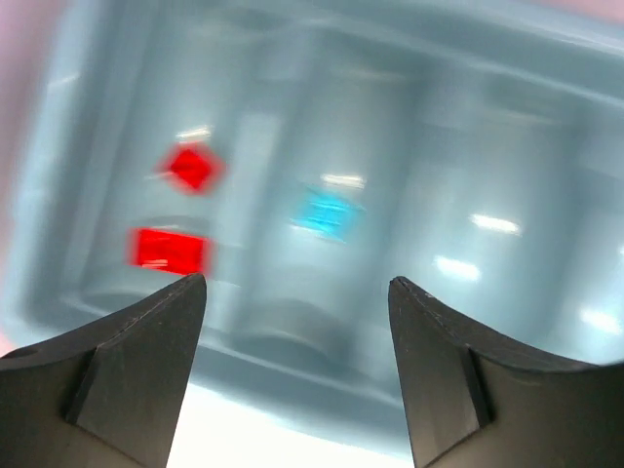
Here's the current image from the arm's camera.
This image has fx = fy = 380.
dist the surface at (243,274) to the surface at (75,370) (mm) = 232
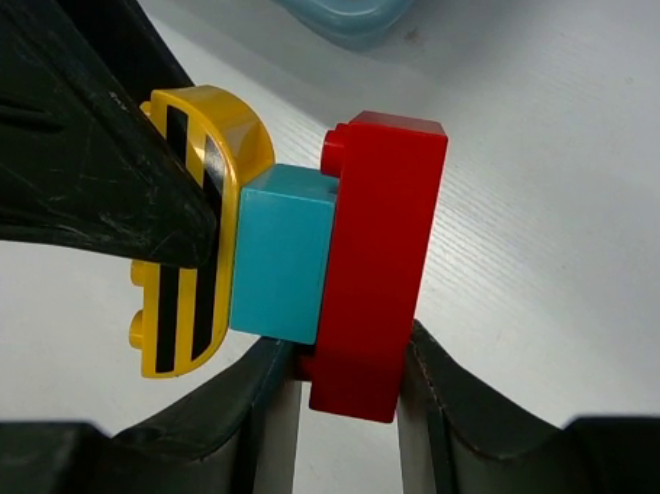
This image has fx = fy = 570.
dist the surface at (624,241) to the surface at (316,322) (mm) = 264
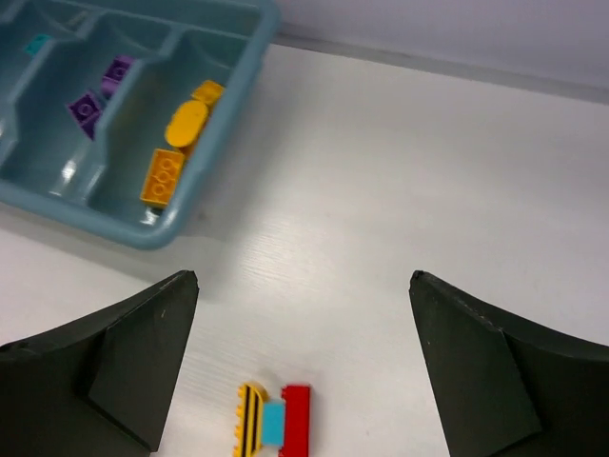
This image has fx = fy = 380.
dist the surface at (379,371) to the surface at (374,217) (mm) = 154
